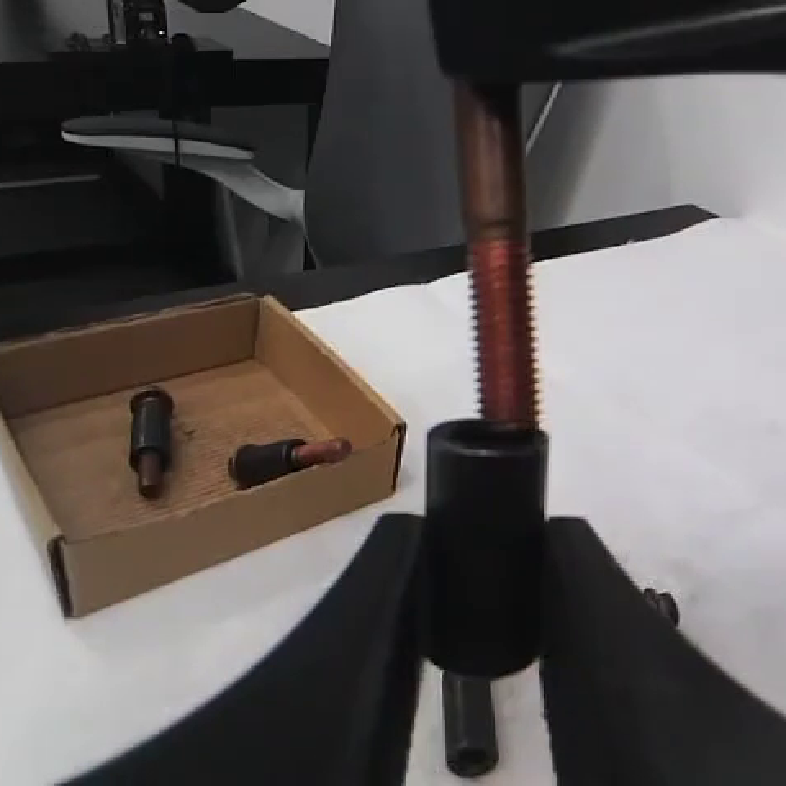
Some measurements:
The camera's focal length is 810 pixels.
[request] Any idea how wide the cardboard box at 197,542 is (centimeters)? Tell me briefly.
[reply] The cardboard box at 197,542 is approximately 15.7 centimeters in width.
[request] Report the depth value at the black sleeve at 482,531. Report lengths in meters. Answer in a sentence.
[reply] From where the picture was taken, the black sleeve at 482,531 is about 0.113 meters away.
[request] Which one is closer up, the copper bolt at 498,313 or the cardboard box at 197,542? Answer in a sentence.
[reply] Of the copper bolt at 498,313 and the cardboard box at 197,542, nearest the camera position is the copper bolt.
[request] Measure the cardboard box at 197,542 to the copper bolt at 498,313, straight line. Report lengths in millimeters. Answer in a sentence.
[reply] The distance separating the cardboard box at 197,542 and the copper bolt at 498,313 is roughly 259 millimeters.
